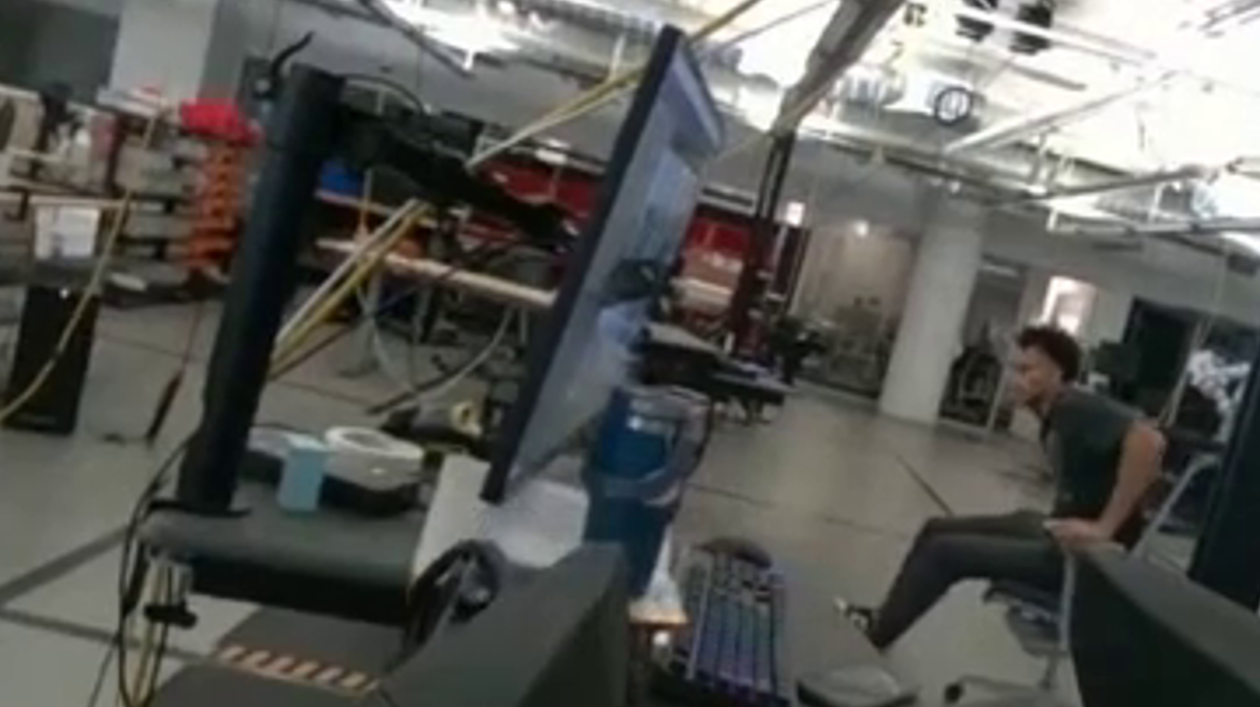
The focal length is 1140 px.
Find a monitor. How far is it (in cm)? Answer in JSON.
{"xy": [614, 264], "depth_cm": 100.3}
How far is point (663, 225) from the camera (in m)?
1.167
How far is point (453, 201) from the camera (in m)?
1.147
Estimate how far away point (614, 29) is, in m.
5.108
